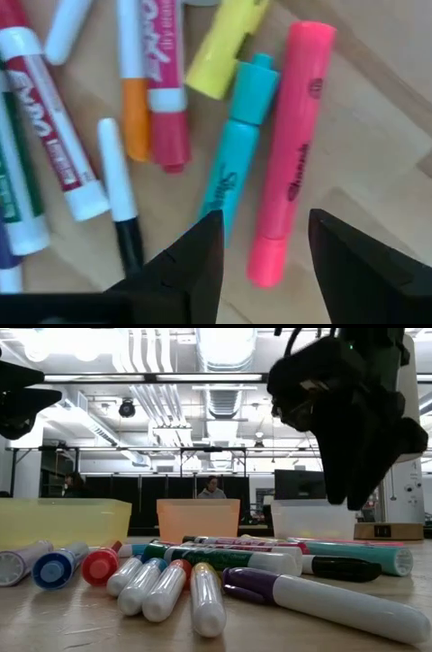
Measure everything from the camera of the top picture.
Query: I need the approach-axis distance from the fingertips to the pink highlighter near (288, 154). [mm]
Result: 34 millimeters
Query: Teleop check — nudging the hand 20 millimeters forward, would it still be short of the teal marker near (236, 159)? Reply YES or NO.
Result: YES
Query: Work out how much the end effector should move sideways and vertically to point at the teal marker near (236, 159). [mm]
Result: Left 13 millimeters, then up 11 millimeters
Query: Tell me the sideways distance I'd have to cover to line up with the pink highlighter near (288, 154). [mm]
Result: Right 9 millimeters
